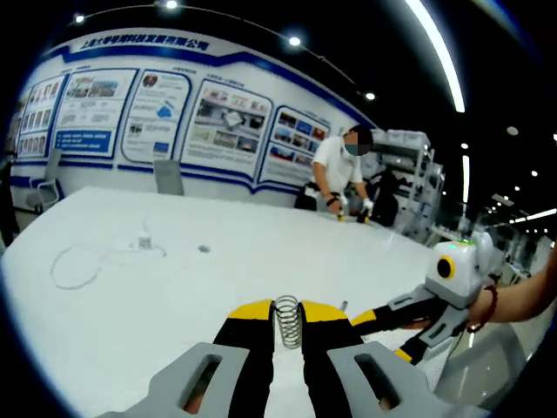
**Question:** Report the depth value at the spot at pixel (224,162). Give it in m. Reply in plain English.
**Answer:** The spot at pixel (224,162) sits about 2.06 metres away.

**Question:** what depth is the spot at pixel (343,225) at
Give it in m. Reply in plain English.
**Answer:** 1.23 metres.

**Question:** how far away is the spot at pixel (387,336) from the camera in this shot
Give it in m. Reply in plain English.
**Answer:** Around 0.28 metres.

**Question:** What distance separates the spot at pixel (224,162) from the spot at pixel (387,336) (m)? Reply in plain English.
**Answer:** Around 2.18 metres, point to point.

